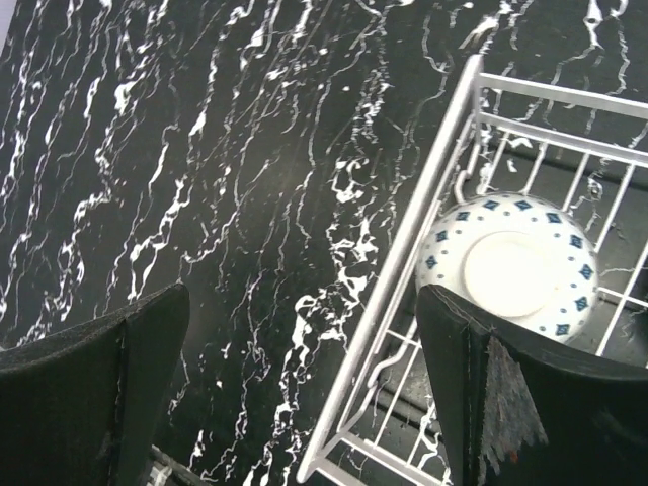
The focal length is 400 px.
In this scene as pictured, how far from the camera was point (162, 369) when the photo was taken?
122 mm

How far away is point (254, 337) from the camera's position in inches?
15.32

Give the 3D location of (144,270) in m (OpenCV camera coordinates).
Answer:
(-0.202, 0.027, 0.444)

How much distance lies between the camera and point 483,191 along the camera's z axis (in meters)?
0.33

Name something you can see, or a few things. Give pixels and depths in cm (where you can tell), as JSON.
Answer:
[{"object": "dotted bowl", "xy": [511, 268], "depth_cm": 22.1}, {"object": "rack rail", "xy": [425, 223]}]

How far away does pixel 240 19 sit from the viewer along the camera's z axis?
0.43 m

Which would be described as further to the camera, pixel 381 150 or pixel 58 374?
pixel 381 150

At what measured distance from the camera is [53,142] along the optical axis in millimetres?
514

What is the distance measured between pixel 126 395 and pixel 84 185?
47.4 cm

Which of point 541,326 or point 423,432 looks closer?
point 541,326

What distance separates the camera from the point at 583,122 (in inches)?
12.03

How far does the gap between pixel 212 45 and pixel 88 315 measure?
0.34 m

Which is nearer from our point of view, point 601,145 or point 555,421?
point 555,421

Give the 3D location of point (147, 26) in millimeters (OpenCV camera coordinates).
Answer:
(-213, -264, 473)

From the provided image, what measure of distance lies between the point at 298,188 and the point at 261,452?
0.25 metres

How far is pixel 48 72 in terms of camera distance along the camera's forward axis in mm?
529

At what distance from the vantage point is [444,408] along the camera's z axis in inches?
4.70

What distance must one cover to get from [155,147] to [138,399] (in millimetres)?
407
